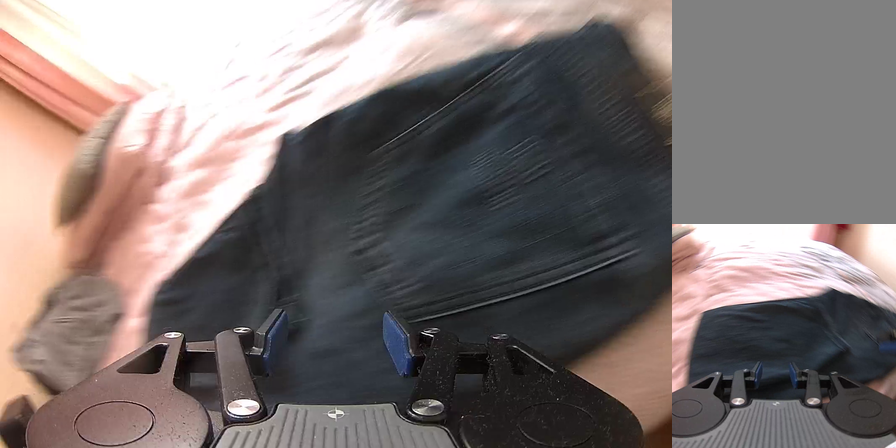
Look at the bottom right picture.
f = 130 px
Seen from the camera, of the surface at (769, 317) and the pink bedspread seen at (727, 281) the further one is the pink bedspread seen at (727, 281).
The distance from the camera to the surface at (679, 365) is 7 inches.
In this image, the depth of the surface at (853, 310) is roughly 12 inches.
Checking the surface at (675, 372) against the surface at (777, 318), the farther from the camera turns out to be the surface at (777, 318).
